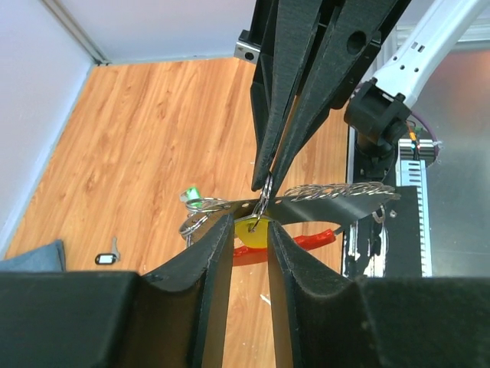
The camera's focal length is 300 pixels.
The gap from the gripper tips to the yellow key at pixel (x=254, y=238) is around 3 cm.
